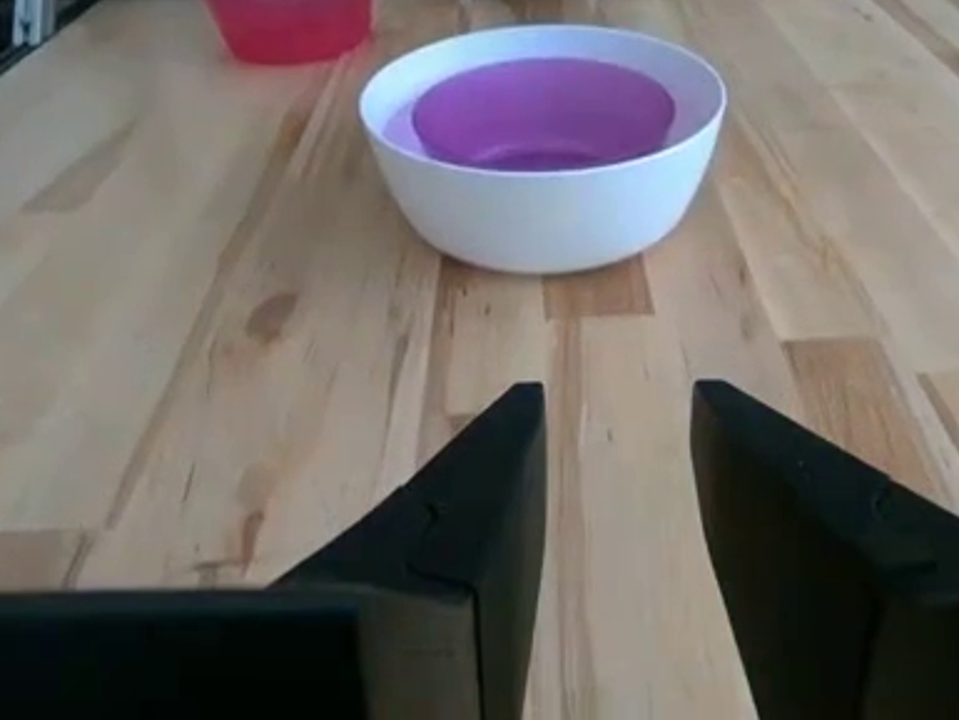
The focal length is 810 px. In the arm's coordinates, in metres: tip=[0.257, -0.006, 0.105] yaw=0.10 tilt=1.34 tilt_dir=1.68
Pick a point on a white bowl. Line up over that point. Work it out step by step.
White bowl: pixel (544, 193)
Where the gripper would land: below the picture
Error right in the picture ≈ -0.017 m
Error up in the picture ≈ 0.193 m
Picture right, in the arm's axes = (cos(yaw), sin(yaw)) = (cos(0.10), sin(0.10)) = (0.995, 0.100)
Picture up, in the arm's axes = (-sin(yaw), cos(yaw)) = (-0.100, 0.995)
Move = error right · picture right + error up · picture up = -0.017 · (0.995, 0.100) + 0.193 · (-0.100, 0.995) = (-0.036, 0.190) m
Goal = tip + move = (0.257, -0.006) + (-0.036, 0.190) = (0.221, 0.184) m
Distance to move = √((-0.036)² + 0.190²) = 0.193 m
Lined up before moving (within 0.02 m)? 0.193 ≥ 0.02, so no
